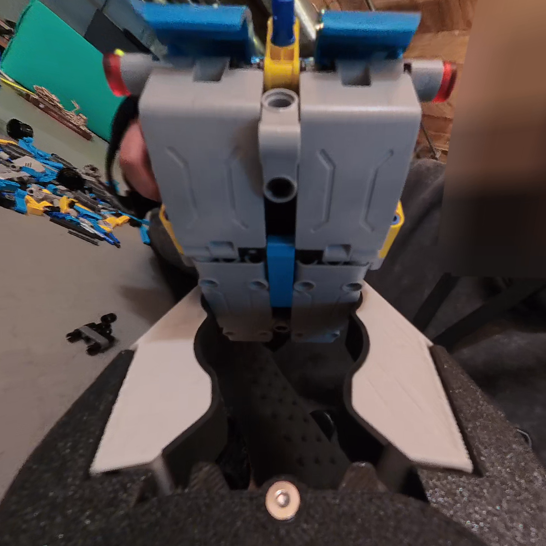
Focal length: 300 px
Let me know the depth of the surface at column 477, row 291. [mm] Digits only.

288

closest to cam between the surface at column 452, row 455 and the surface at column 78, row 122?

surface at column 452, row 455

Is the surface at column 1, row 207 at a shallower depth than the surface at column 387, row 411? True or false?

false

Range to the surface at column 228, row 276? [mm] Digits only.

99

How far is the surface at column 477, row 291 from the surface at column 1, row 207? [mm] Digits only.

484

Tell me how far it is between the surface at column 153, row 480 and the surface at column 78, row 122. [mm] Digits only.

1422

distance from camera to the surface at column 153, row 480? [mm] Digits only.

57

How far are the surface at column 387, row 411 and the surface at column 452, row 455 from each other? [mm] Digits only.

15

